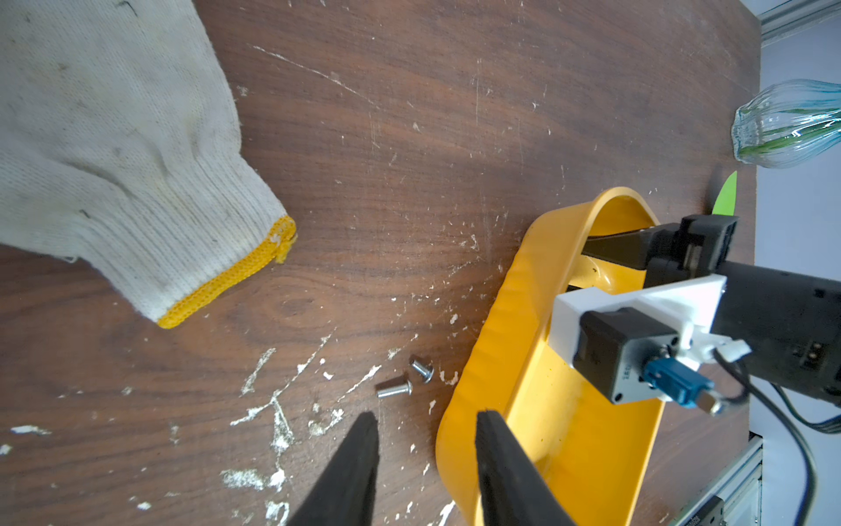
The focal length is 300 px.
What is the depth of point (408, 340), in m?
0.20
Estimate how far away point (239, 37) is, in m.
0.15
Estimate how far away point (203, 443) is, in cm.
14.8
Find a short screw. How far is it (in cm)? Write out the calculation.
Pixel: (404, 388)
Edge pixels: (377, 391), (411, 387)
Size in pixels = sqrt((411 - 377)^2 + (391 - 387)^2) = 34 px
Physical size: about 2.3 cm
Distance from the camera = focal length * physical size / size in pixels = 300 * 2.3 / 34 = 20.3 cm
